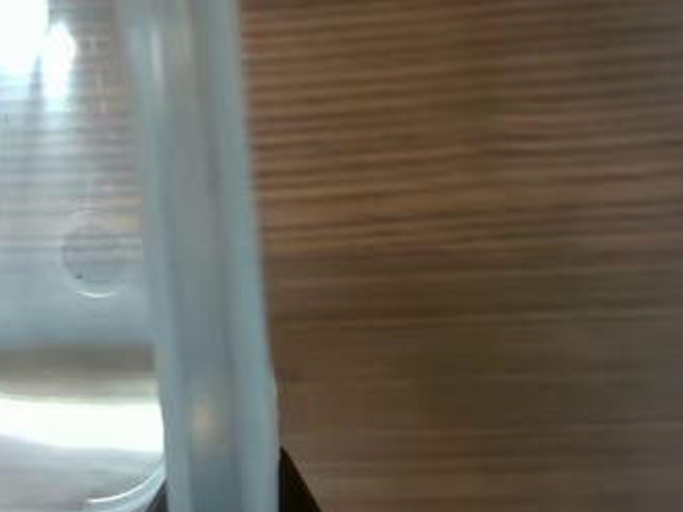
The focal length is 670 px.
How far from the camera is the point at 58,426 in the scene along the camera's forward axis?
0.525ft

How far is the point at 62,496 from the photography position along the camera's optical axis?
0.17m

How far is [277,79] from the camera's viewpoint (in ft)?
0.44

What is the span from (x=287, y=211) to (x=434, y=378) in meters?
0.05

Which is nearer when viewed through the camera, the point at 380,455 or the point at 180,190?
the point at 180,190

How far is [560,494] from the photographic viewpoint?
0.579 feet

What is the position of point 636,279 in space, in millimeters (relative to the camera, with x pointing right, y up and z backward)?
(63, -5, -155)

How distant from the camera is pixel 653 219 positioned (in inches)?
5.90

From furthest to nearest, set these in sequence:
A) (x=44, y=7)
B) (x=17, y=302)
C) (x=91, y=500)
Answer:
(x=91, y=500) > (x=17, y=302) > (x=44, y=7)

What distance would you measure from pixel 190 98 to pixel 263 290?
4.5 centimetres

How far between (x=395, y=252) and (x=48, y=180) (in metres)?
0.08

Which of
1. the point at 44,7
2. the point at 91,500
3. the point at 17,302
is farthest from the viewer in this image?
the point at 91,500

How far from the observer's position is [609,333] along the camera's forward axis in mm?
160

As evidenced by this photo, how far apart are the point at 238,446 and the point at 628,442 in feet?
0.31

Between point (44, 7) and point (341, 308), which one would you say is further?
point (341, 308)

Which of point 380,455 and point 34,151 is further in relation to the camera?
point 380,455

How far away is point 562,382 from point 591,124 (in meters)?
0.06

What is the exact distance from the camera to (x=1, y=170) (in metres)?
0.14

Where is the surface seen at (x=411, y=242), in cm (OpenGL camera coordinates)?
(1.5, 0.3, -14.8)

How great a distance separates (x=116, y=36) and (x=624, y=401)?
5.50 inches

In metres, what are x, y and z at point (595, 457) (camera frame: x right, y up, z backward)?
(0.060, -0.048, -0.172)

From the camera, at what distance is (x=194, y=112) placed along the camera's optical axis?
0.441ft

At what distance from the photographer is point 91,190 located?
13.9 cm
